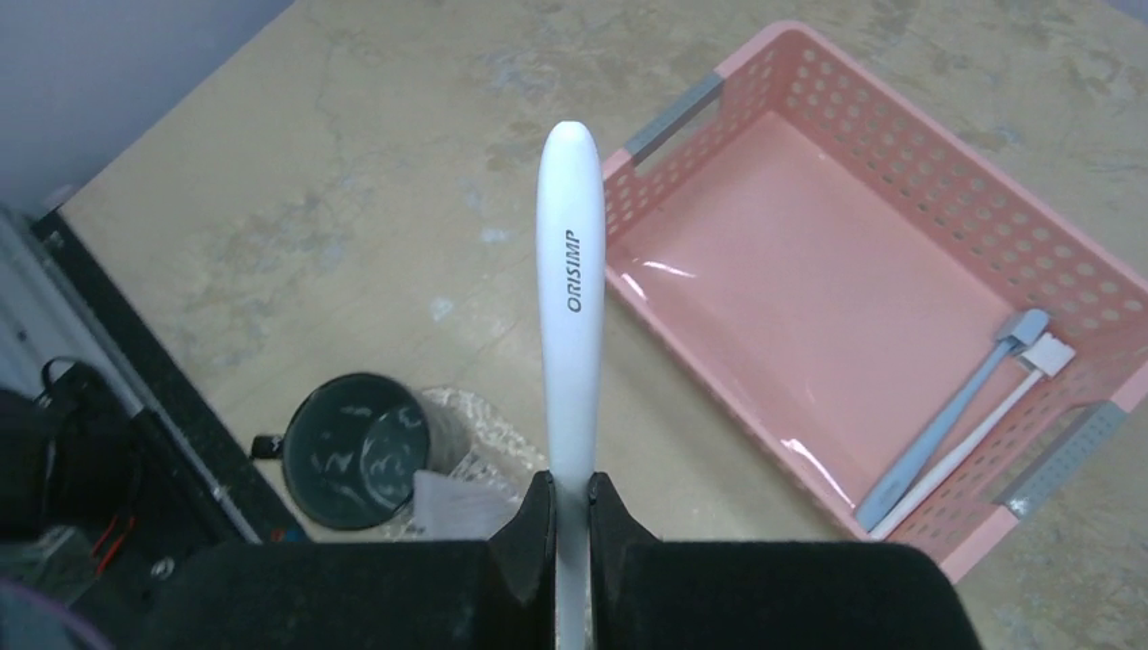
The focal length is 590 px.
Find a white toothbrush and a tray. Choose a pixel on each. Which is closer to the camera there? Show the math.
White toothbrush: pixel (571, 206), depth ≈ 12.6 cm
Tray: pixel (830, 251), depth ≈ 41.9 cm
Comparison: 12.6 < 41.9
Answer: white toothbrush
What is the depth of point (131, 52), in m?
0.514
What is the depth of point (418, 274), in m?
0.459
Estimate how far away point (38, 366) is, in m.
0.476
